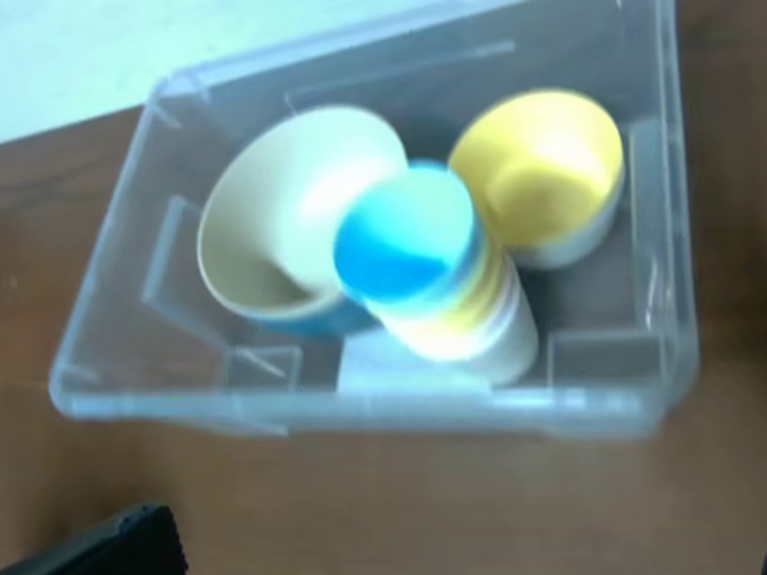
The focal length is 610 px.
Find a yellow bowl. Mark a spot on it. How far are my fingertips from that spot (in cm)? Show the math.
Where the fingertips would meet: pixel (462, 561), depth ≈ 9.5 cm
Yellow bowl: pixel (538, 151), depth ≈ 43.9 cm
Ahead = object depth - fingertip depth = 43.9 - 9.5 = 34.4 cm
Right of the fingertips ≈ 5.4 cm
Down from the fingertips ≈ -16.8 cm
Distance = sqrt(ahead^2 + right^2 + down^2) = sqrt(34.4^2 + 5.4^2 + (-16.8)^2) = 38.7 cm
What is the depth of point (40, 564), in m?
0.075
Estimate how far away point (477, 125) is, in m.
0.417
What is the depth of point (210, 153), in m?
0.498
